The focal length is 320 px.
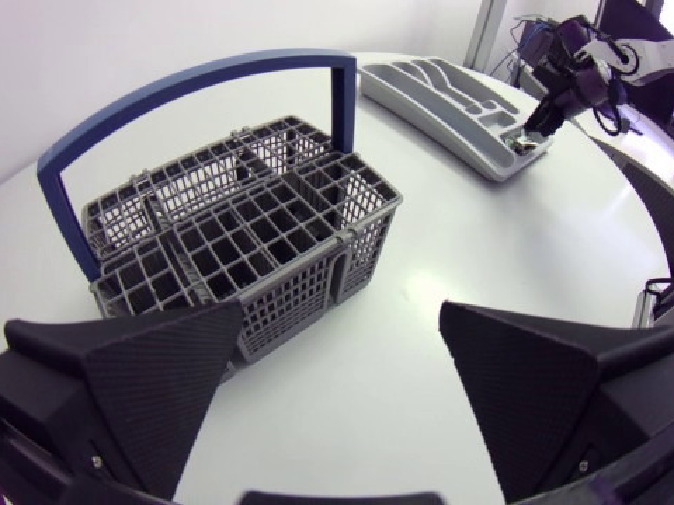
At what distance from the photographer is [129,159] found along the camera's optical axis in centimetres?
41.1

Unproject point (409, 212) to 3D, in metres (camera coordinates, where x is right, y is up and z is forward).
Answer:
(0.091, 0.050, 0.393)

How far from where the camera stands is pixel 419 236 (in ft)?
1.216

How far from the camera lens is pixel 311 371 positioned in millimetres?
266

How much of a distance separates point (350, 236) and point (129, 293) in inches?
5.61

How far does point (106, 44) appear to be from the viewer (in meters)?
0.371

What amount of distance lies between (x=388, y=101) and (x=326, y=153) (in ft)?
1.170

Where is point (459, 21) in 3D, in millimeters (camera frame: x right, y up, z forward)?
(491, 908, 951)

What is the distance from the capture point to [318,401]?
0.820 feet

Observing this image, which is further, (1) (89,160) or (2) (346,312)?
(1) (89,160)

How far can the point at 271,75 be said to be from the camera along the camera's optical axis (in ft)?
2.009

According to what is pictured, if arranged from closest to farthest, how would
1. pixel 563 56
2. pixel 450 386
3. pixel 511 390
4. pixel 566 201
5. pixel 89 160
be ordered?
pixel 511 390
pixel 450 386
pixel 563 56
pixel 89 160
pixel 566 201

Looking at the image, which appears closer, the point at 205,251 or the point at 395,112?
the point at 205,251

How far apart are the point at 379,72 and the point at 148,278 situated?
23.72 inches

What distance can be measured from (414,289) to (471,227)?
0.131m

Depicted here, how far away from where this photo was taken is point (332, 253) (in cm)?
21.2

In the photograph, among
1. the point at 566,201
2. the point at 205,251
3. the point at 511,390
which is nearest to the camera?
the point at 511,390

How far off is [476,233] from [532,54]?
1205 mm

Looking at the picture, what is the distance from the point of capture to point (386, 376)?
0.269 meters

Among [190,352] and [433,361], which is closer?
[190,352]

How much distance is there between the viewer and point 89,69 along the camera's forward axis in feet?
1.251

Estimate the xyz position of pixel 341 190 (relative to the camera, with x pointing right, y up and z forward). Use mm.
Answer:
(4, 45, 226)

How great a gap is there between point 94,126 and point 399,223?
33.1 centimetres
